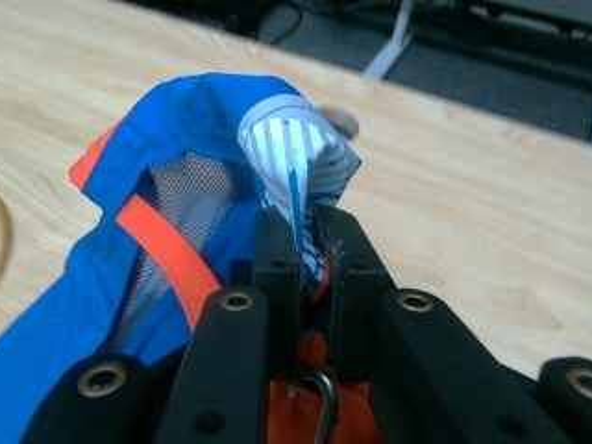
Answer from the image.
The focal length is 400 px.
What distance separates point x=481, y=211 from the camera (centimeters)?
29.8 centimetres
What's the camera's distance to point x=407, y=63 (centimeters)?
156.3 centimetres
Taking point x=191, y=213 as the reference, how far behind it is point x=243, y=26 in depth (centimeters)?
149.0 centimetres
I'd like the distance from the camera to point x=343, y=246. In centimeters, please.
8.7 centimetres
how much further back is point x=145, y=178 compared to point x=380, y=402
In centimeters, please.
5.8 centimetres
